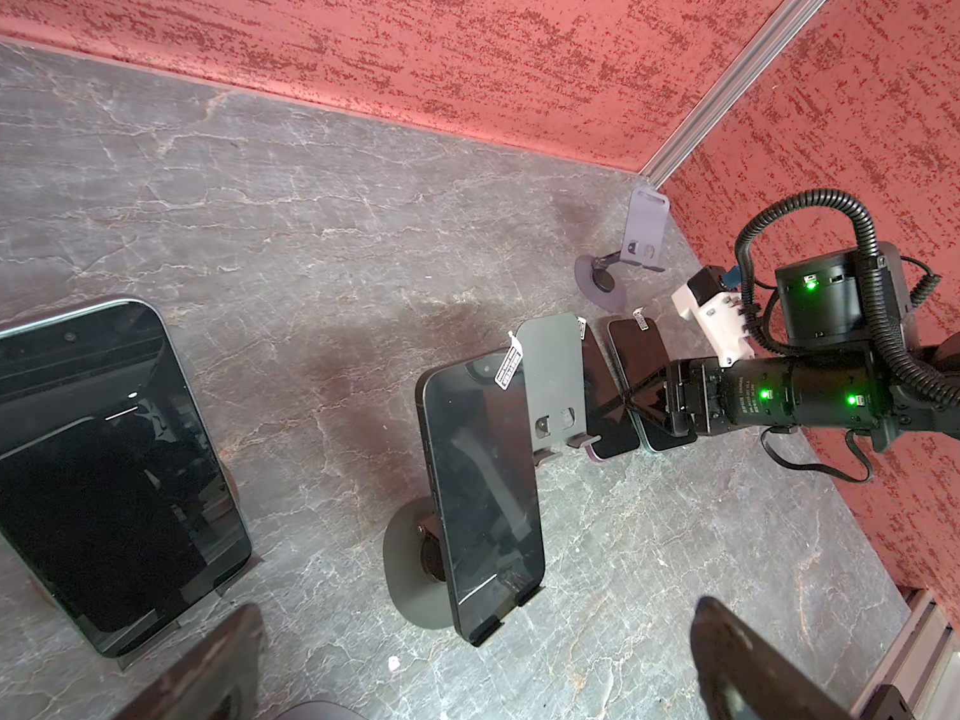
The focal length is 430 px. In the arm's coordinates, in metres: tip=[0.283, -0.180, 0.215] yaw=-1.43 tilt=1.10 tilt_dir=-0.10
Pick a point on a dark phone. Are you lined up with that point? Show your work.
Dark phone: pixel (52, 409)
Where the gripper would land if it went straight down: (320, 661)
Error right in the image ≈ -0.122 m
Error up in the image ≈ 0.066 m
Image right, in the arm's axes = (cos(yaw), sin(yaw)) = (cos(-1.43), sin(-1.43)) = (0.140, -0.990)
Image up, in the arm's axes = (-sin(yaw), cos(yaw)) = (0.990, 0.140)
Move = error right × image right + error up × image up = -0.122 × (0.140, -0.990) + 0.066 × (0.990, 0.140) = (0.048, 0.130) m
New position = tip + move = (0.283, -0.180) + (0.048, 0.130) = (0.331, -0.050) m
Length of the move = √(0.048² + 0.130²) = 0.139 m
Lined up (within 0.02 m)? 0.139 ≥ 0.02, so no
